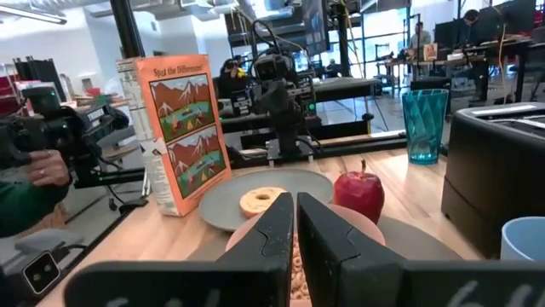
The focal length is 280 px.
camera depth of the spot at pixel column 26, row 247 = 0.423 metres
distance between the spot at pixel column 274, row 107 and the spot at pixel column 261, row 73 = 0.093 metres
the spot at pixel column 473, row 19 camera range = 4.029 metres
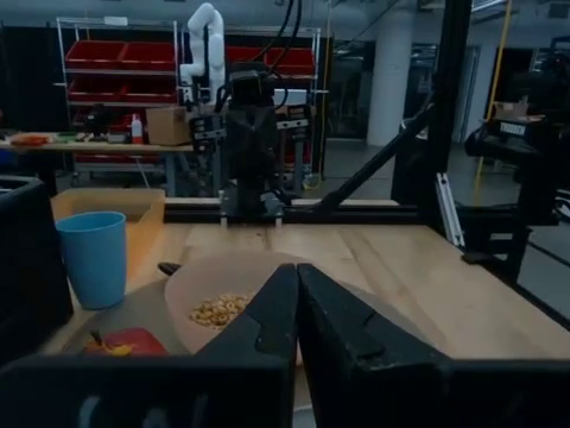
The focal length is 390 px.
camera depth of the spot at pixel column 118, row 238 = 0.449 metres
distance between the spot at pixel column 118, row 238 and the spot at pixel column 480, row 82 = 5.297 metres
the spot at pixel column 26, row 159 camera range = 3.098 metres
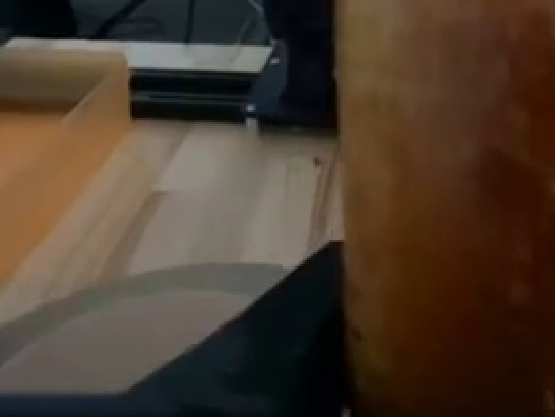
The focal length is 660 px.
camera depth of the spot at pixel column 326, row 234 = 0.515 metres
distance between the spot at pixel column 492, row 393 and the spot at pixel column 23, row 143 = 0.637 metres
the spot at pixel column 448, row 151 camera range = 0.067 metres
